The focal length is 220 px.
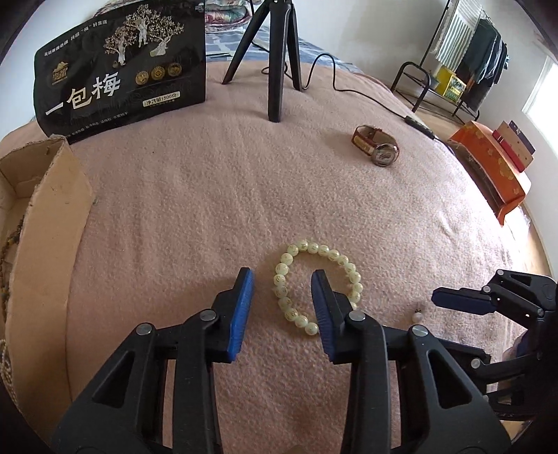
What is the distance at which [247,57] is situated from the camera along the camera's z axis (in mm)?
405

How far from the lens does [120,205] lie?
0.443ft

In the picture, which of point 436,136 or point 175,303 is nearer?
point 175,303

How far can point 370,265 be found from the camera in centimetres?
14.6

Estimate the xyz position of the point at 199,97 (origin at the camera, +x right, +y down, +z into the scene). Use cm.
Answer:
(-10.1, -15.3, 22.3)

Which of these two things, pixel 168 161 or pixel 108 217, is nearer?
pixel 108 217

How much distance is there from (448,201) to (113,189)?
0.368 meters

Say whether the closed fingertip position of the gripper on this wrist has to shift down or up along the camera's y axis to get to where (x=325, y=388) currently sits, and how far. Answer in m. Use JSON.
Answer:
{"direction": "down", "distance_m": 0.064}

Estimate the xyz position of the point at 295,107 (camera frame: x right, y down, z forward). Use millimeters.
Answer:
(20, -149, 258)

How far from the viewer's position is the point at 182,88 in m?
0.200

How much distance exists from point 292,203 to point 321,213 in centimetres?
2.4

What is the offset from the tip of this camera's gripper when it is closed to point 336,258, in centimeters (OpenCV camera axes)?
(3.8, -0.9, 1.0)

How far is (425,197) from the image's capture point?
0.677 feet

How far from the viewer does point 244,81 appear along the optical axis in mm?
289

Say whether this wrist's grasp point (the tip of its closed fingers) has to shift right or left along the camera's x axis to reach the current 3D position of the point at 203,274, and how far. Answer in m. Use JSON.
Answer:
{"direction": "left", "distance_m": 0.047}

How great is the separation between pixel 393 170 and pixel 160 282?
0.250 metres

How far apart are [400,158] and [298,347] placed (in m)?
0.248

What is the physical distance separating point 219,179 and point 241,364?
133mm

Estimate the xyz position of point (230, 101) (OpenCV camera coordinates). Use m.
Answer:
(-0.065, -0.153, 0.243)

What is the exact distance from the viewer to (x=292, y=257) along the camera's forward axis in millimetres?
135

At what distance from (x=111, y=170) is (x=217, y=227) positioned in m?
0.126

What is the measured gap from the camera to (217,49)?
446 millimetres

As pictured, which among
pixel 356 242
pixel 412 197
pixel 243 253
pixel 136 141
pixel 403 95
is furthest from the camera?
pixel 403 95

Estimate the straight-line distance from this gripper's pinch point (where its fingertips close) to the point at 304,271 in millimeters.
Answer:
17

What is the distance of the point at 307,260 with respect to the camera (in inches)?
5.54

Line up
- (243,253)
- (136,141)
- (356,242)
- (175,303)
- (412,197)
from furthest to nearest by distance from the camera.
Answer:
(412,197)
(136,141)
(356,242)
(243,253)
(175,303)
